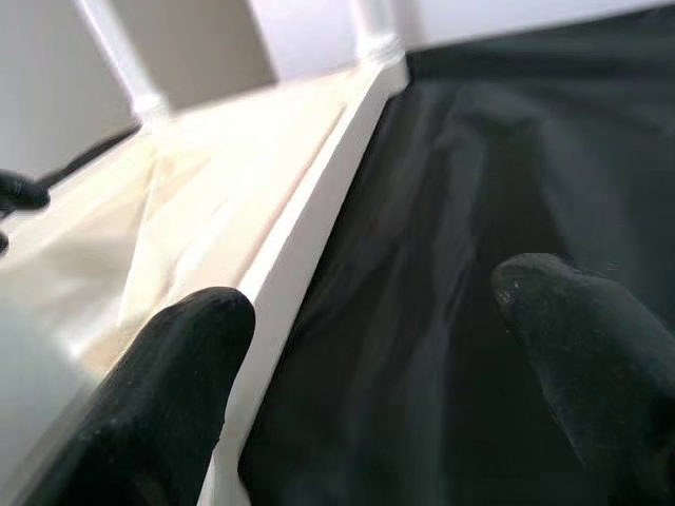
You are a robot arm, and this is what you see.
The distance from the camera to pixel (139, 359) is 70 millimetres.
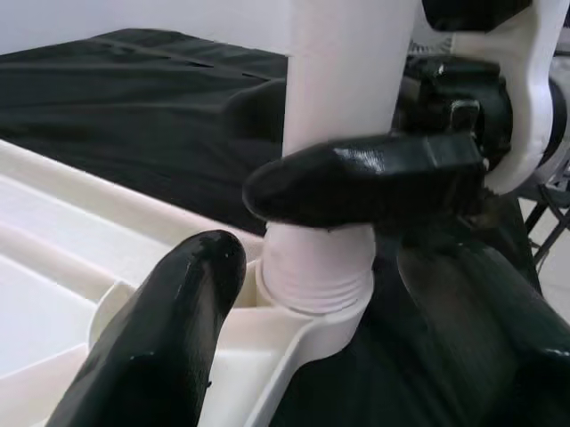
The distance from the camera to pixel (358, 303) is 165 millimetres.
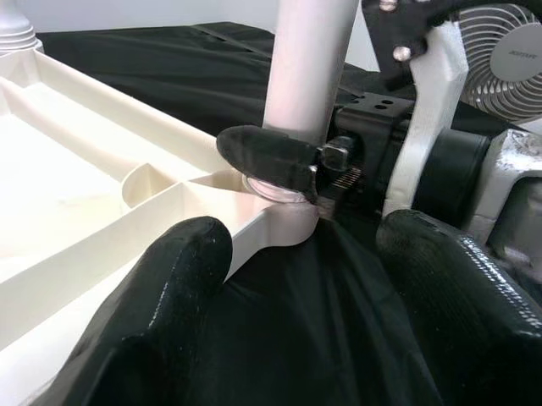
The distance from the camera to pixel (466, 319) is 61 millimetres.
